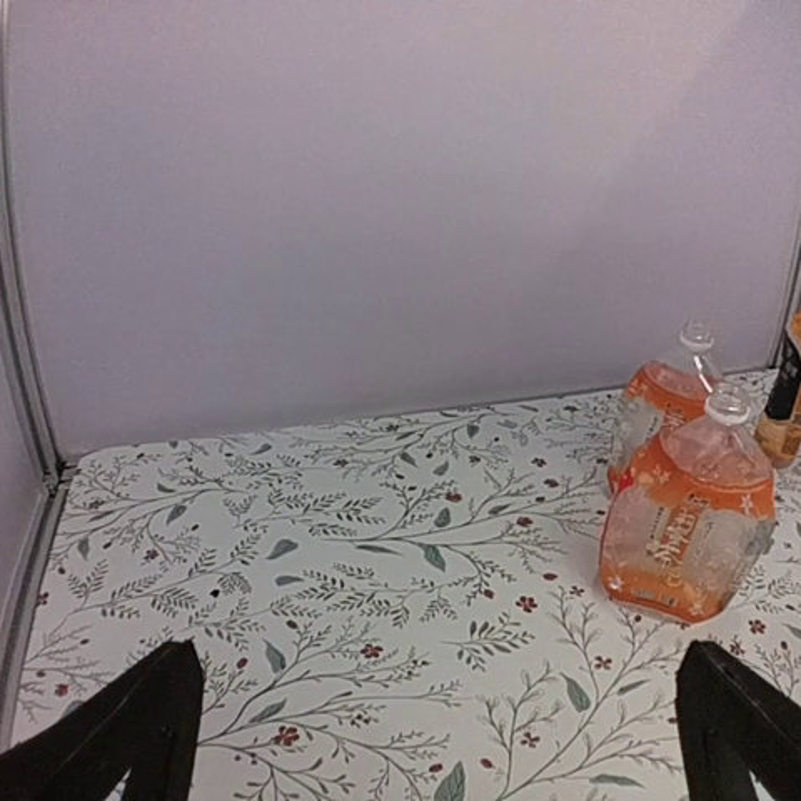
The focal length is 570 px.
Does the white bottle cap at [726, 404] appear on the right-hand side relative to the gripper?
Yep
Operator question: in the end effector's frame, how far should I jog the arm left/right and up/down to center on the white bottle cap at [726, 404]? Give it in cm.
Right by 18.8 centimeters and down by 6.6 centimeters
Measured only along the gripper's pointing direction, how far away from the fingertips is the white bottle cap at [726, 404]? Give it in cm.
24.2 centimeters
